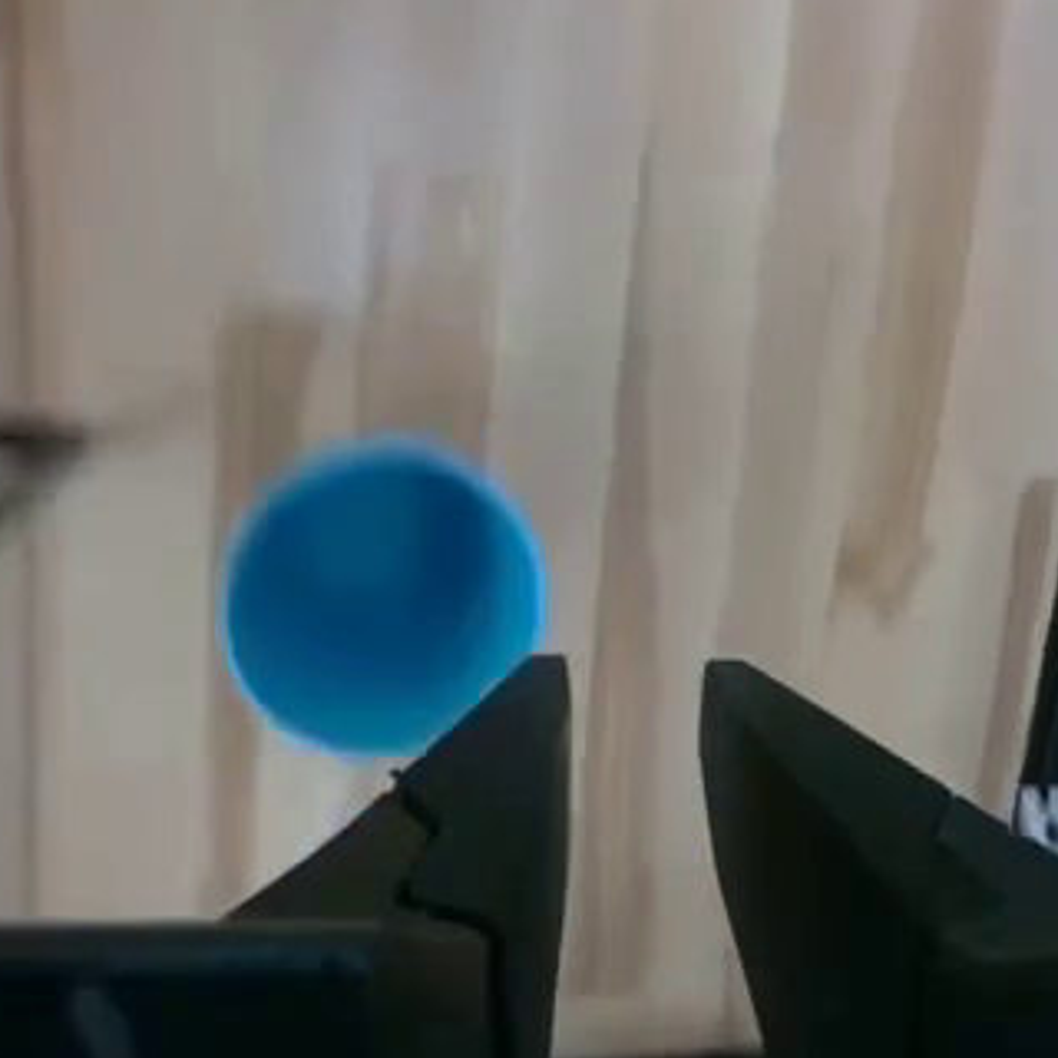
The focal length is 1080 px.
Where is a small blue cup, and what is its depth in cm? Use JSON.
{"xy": [385, 600], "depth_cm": 31.6}
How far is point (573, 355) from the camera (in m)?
0.36
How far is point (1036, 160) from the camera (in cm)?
37.8
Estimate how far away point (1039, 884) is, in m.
0.06
